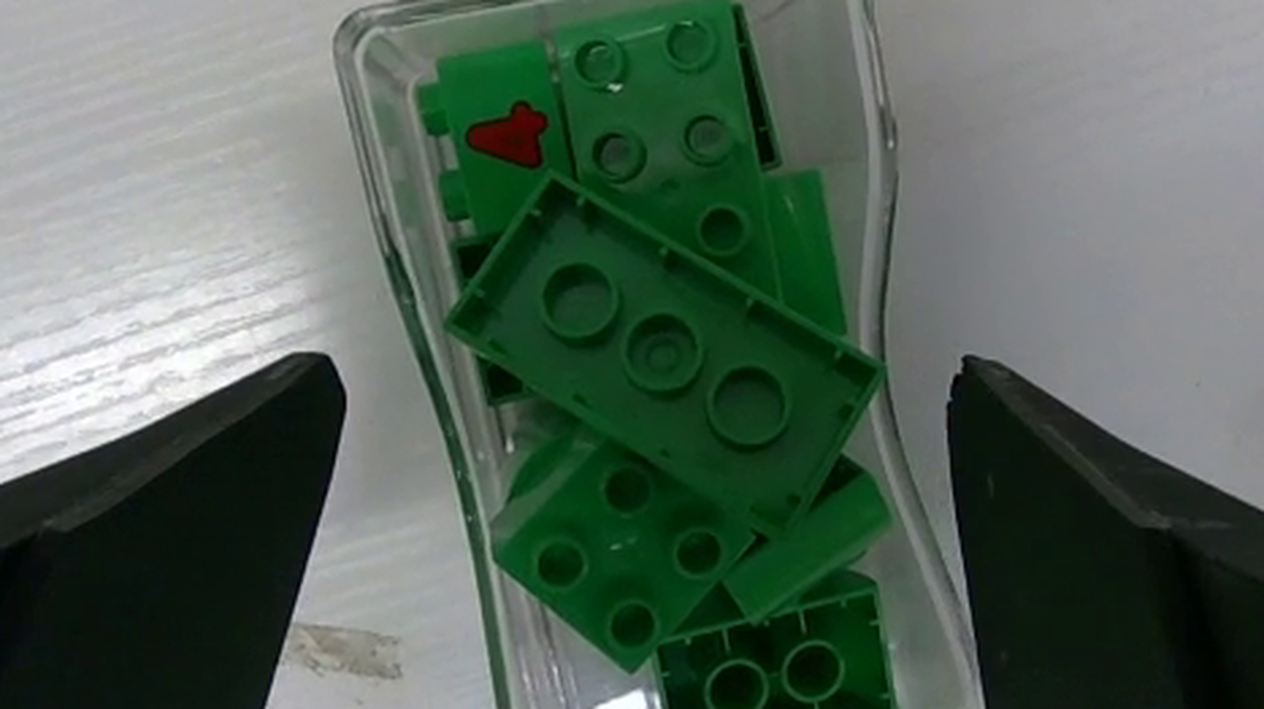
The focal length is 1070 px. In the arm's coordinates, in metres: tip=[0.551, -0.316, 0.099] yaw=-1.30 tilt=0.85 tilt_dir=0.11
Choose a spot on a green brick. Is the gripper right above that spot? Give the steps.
Green brick: at (756, 691)
Spot straight below the gripper: (601, 363)
Error right in the picture ≈ 0.034 m
Error up in the picture ≈ -0.071 m
Picture right, in the arm's axes = (cos(yaw), sin(yaw)) = (cos(-1.30), sin(-1.30)) = (0.267, -0.964)
Picture up, in the arm's axes = (-sin(yaw), cos(yaw)) = (0.964, 0.267)
Move = error right · picture right + error up · picture up = 0.034 · (0.267, -0.964) + (-0.071) · (0.964, 0.267) = (-0.059, -0.052) m
Target = tip + move = (0.551, -0.316) + (-0.059, -0.052) = (0.492, -0.368) m
Distance to move = √((-0.059)² + (-0.052)²) = 0.079 m
Lined up (within 0.02 m)? 0.079 ≥ 0.02, so no
